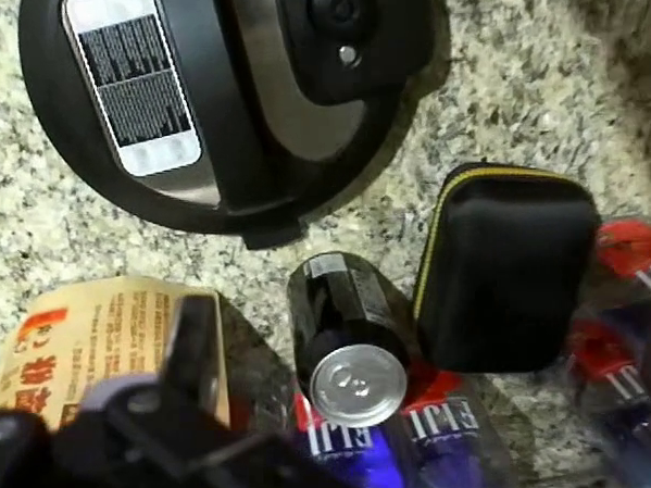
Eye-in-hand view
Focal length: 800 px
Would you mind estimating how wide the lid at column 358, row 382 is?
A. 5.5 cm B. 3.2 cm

A

